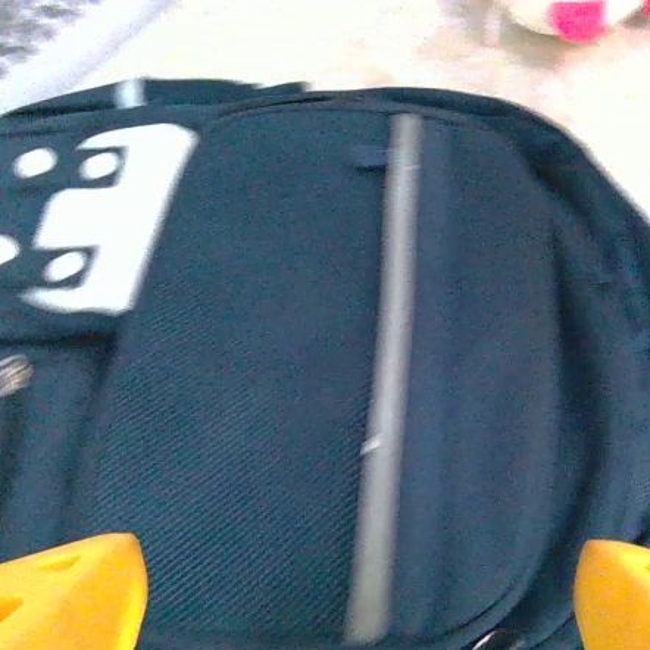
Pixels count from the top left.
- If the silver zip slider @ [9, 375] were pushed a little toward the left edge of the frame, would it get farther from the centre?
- Yes.
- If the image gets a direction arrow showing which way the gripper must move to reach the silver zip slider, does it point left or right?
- Left.
